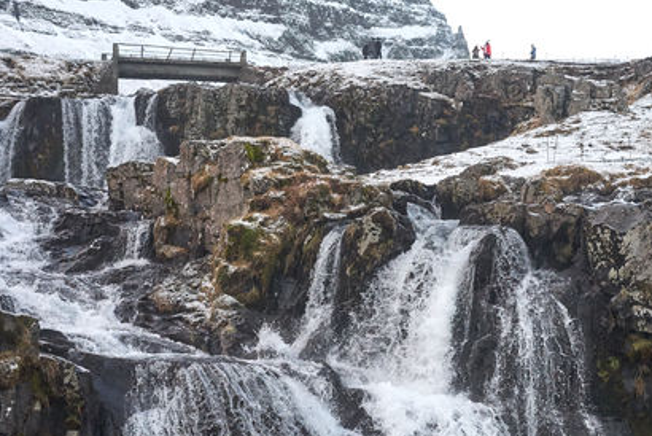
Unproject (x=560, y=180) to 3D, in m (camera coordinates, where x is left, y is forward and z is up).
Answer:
(-8.19, 29.57, 1.31)

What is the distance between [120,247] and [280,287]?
611 cm

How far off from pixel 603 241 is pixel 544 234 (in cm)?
211

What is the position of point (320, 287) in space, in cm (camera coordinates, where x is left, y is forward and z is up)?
(14, 2229, -181)

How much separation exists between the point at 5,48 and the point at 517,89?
45.3 metres

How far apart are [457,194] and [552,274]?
793 centimetres

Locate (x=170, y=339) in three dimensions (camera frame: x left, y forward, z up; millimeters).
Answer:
(3720, 20680, -2929)

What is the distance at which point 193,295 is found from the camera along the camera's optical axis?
2287cm

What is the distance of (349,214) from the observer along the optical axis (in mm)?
23515

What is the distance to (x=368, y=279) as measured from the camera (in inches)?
870

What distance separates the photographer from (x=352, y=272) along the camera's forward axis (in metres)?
22.1

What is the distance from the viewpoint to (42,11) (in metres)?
81.1

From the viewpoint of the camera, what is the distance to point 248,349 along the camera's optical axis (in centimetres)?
2096

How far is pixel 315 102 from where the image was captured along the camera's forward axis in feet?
147

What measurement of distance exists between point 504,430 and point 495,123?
96.1 feet

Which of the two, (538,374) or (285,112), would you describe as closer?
(538,374)

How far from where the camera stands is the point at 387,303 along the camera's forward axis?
2174 cm

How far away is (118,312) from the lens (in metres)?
22.2

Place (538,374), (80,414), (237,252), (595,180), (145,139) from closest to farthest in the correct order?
(80,414)
(538,374)
(237,252)
(595,180)
(145,139)

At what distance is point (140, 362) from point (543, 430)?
341 inches

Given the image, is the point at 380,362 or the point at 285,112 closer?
the point at 380,362

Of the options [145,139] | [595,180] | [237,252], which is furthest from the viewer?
[145,139]

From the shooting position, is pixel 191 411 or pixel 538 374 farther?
pixel 538 374
